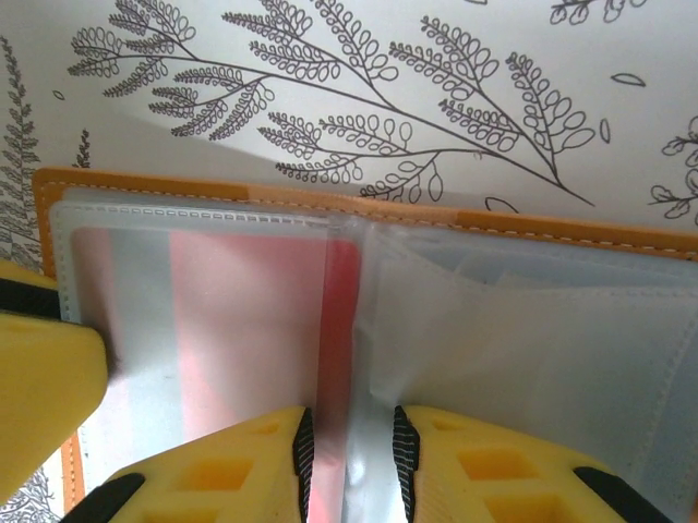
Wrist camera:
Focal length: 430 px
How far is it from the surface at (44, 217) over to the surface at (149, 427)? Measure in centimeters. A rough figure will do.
6 cm
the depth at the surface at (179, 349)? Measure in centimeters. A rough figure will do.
10 cm
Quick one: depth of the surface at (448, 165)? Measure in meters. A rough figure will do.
0.08 m
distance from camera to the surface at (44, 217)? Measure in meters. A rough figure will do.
0.10 m
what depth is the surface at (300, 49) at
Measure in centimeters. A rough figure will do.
8 cm
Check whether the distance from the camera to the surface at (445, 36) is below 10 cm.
yes
